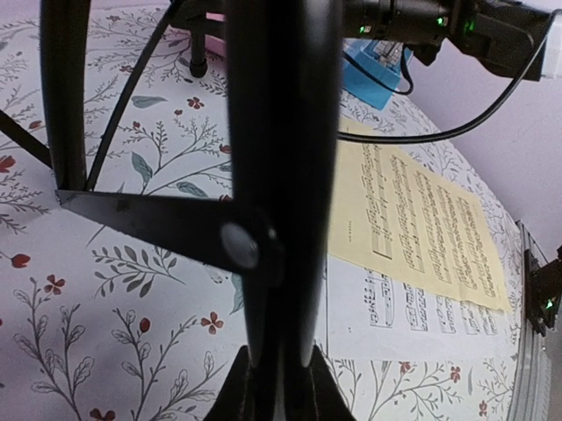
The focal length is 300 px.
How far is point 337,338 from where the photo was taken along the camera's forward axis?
0.189 meters

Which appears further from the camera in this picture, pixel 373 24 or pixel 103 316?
pixel 373 24

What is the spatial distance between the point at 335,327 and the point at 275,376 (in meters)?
0.145

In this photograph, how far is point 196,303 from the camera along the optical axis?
16.2 cm

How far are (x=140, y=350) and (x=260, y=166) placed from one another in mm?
141

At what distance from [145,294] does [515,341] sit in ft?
1.441

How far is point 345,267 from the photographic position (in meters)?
0.227

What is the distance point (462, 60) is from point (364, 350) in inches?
24.08

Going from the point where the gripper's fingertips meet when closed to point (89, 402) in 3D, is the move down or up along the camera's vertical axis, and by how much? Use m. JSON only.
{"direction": "down", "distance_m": 0.044}

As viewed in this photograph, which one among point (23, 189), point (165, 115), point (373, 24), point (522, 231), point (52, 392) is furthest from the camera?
point (522, 231)

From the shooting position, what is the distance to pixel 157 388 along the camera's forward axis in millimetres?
125

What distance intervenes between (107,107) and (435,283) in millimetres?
345

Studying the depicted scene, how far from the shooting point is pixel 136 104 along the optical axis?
226 millimetres

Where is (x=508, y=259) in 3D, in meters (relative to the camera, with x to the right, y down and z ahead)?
(0.395, 0.090, 0.403)

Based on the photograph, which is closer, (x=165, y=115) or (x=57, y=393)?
(x=57, y=393)

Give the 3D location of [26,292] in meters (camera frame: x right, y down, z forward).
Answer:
(-0.135, 0.046, 0.117)

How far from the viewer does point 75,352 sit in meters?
0.115

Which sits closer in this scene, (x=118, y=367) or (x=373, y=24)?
(x=118, y=367)

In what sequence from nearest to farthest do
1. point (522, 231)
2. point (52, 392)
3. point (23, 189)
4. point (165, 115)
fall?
point (52, 392), point (23, 189), point (165, 115), point (522, 231)

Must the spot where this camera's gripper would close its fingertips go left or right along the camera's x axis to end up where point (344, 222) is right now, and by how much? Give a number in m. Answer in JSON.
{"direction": "right", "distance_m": 0.057}

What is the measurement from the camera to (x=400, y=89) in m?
0.577

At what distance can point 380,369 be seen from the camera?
0.615 ft

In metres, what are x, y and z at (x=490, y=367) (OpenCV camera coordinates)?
(0.233, 0.178, 0.239)

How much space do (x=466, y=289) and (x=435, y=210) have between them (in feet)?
0.366

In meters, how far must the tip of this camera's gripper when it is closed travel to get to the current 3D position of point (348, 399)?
0.113

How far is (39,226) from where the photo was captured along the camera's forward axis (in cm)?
13.9

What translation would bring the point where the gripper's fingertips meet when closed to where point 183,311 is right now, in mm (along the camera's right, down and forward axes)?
(-54, 8, 62)
